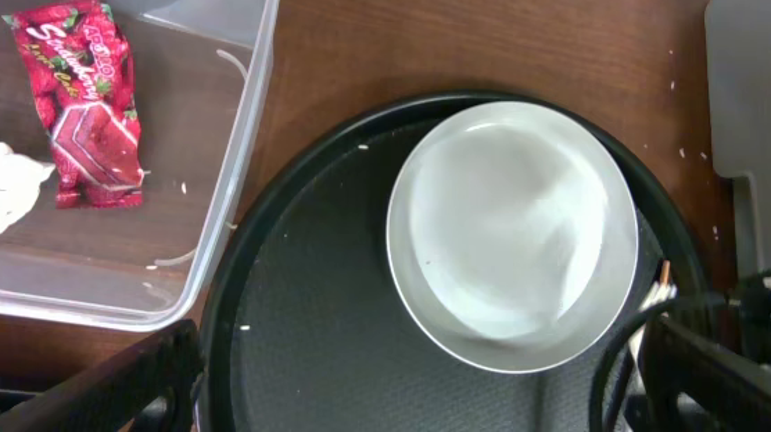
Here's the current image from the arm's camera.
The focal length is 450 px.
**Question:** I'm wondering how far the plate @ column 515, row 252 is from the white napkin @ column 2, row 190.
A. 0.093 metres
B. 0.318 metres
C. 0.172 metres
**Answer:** B

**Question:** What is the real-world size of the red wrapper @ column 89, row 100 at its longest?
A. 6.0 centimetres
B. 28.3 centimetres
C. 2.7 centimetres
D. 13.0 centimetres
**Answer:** D

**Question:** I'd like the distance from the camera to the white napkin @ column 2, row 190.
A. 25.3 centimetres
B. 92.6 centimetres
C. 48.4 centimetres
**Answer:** A

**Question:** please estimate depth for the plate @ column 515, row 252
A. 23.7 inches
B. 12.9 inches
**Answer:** B

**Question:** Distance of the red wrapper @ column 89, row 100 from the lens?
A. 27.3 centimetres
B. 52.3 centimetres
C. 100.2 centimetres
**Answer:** A

